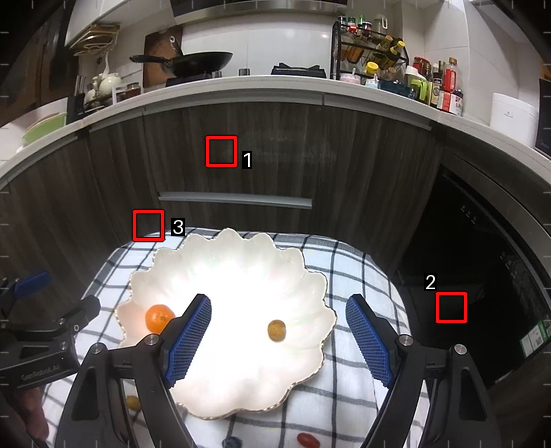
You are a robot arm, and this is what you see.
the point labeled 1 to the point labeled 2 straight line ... 83.5 centimetres.
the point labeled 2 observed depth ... 42.6 centimetres.
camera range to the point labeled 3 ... 82.6 centimetres.
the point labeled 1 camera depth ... 61.2 centimetres.
